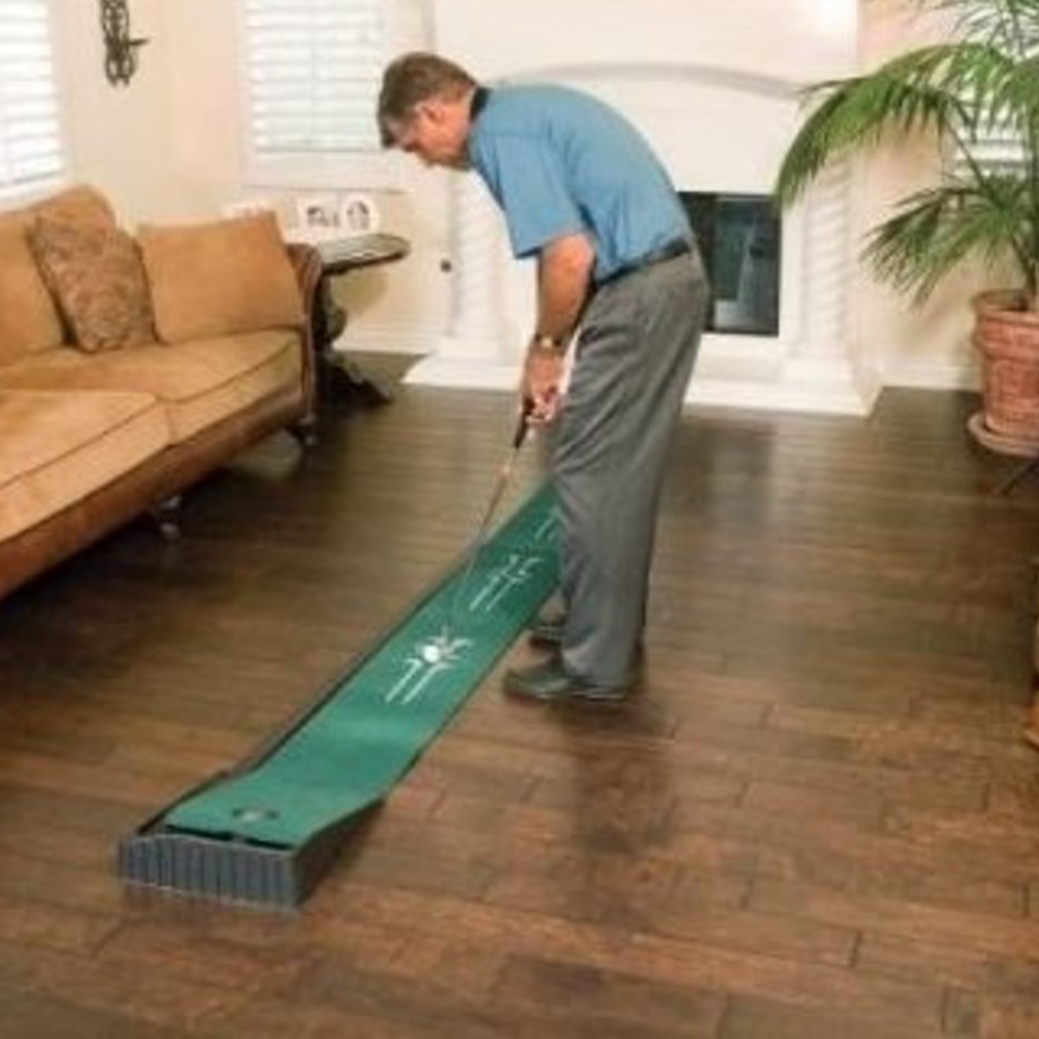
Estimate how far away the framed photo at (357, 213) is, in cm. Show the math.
Edge pixels: (360, 192), (360, 234)
True span ≈ 16.2 cm
Span in pixels = 234 − 192 = 42 px
Focal length ≈ 1550 px
Depth = focal length × true span / span in pixels = 1550 × 16.2 / 42 = 597.9 cm
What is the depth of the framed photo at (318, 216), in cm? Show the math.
Edge pixels: (296, 211), (339, 211)
True span ≈ 16.6 cm
Span in pixels = 339 − 296 = 43 px
Depth = focal length × true span / span in pixels = 1550 × 16.6 / 43 = 598.4 cm
